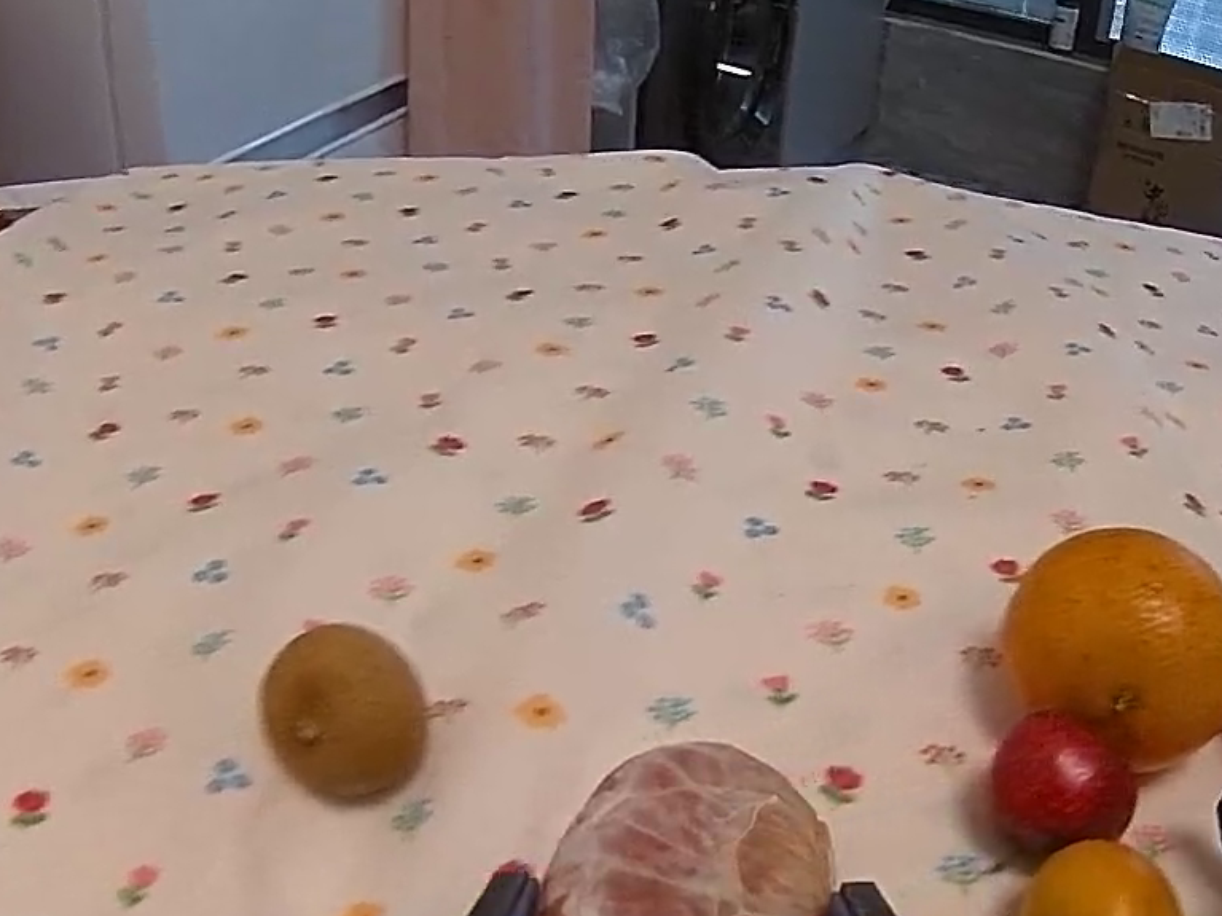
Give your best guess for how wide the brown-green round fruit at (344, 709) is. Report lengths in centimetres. ~2.5 cm
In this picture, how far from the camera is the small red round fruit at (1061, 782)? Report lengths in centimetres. ~17.5 cm
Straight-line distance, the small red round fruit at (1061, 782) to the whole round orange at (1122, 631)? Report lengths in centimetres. ~2.7 cm
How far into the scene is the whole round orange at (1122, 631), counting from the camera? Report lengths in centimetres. ~18.2 cm
